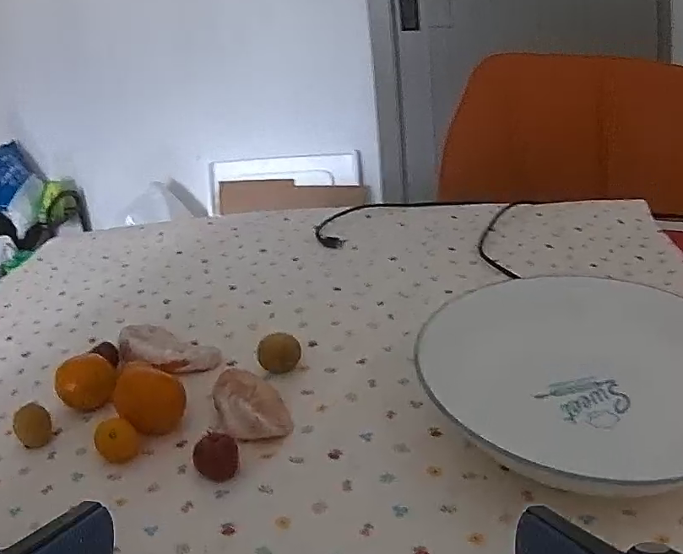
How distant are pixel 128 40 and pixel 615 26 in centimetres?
145.2

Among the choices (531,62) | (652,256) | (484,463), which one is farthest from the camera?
(531,62)

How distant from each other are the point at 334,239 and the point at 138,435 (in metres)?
0.313

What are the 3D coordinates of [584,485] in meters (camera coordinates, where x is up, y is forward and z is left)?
(-0.086, 0.245, -0.105)

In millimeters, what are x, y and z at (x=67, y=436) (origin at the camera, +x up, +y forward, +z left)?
(-95, 352, 168)

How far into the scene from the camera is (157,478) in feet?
1.018

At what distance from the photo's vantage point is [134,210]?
179.3cm

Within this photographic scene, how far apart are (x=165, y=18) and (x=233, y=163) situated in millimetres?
512

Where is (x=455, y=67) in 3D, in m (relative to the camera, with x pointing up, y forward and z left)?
(0.607, 1.728, -0.327)

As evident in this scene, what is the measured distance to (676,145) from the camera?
0.785 m

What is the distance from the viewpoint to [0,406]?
387 millimetres

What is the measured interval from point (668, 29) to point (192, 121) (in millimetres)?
1469

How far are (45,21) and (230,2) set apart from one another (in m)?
0.636

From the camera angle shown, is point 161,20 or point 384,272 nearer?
point 384,272

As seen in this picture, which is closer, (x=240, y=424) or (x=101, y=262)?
(x=240, y=424)

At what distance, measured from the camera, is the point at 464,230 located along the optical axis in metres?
0.609

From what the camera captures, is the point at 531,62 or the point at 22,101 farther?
the point at 22,101

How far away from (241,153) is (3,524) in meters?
1.719

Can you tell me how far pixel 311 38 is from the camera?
175.3cm

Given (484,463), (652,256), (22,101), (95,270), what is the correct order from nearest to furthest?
(484,463)
(652,256)
(95,270)
(22,101)

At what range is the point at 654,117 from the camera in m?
0.797

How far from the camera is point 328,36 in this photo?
1.745 metres

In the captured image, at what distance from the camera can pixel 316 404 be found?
0.361 meters
